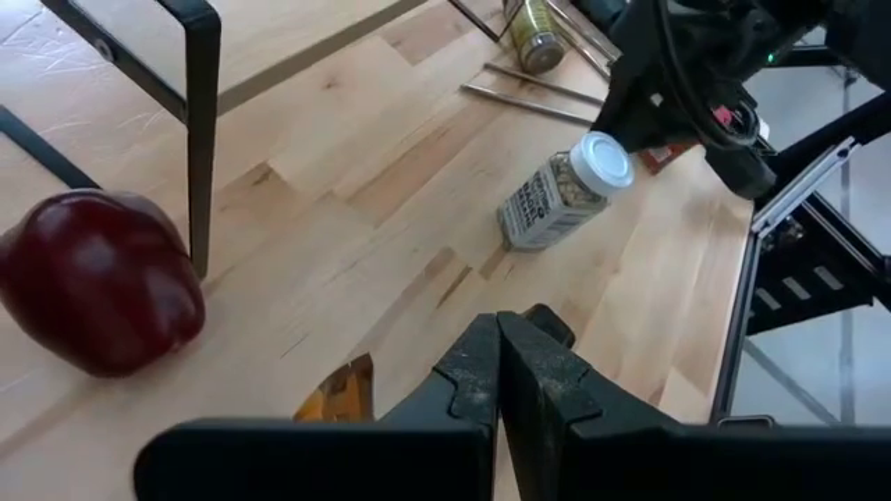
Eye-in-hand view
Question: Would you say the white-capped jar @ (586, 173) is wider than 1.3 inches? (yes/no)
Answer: Yes

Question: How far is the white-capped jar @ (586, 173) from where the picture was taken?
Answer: Approximately 287 millimetres

